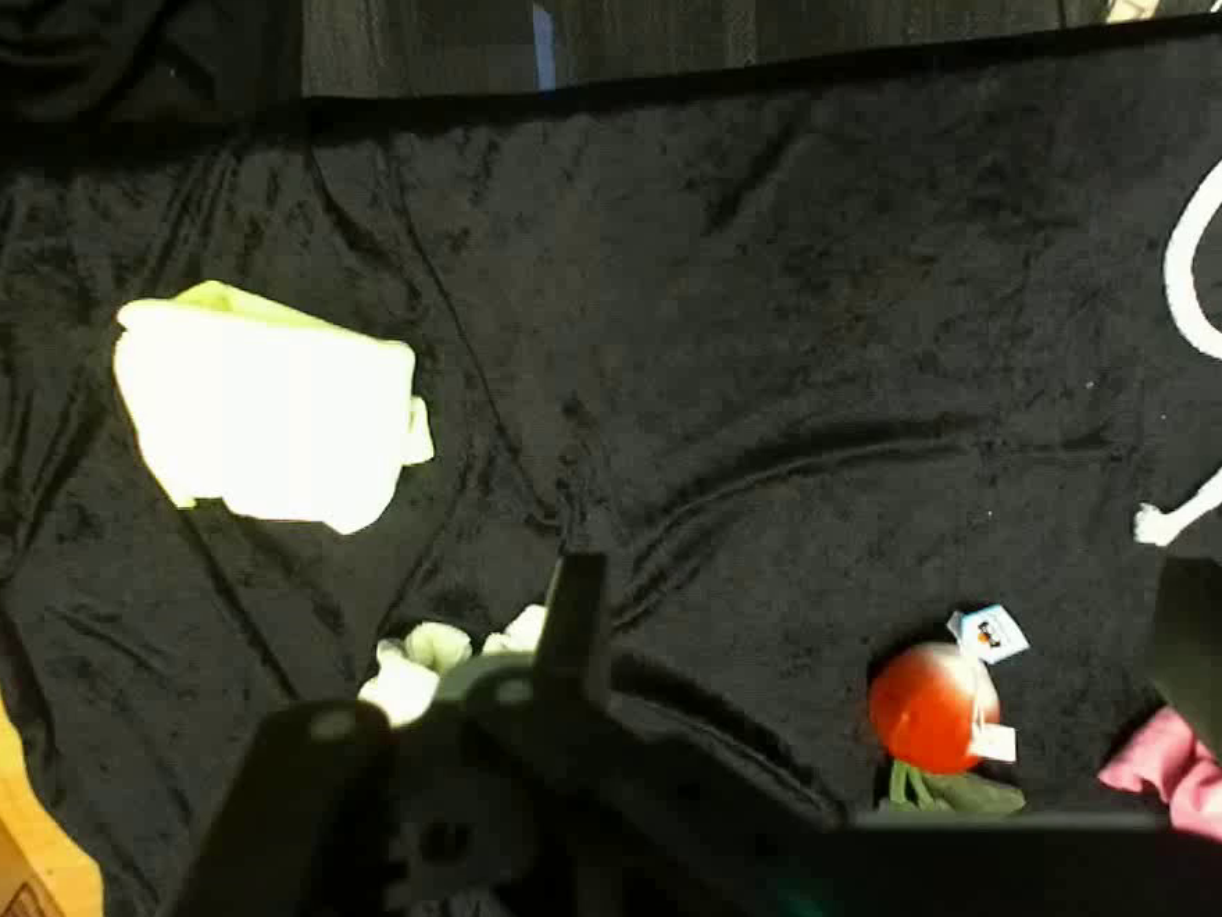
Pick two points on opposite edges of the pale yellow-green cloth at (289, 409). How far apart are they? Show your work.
Real size: about 17.0 cm
Opposite edges: (116, 382), (430, 432)
Size in pixels = sqrt((430 - 116)^2 + (432 - 382)^2) = 318 px
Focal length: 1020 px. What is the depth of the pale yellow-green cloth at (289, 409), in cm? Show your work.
Depth = focal length * real size / size in pixels = 1020 * 17.0 / 318 = 54.5 cm
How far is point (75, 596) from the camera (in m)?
0.630
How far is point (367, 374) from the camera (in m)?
0.543
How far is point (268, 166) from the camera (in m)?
0.541
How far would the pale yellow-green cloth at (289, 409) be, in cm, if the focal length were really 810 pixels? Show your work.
Depth = focal length * real size / size in pixels = 810 * 17.0 / 318 = 43.3 cm
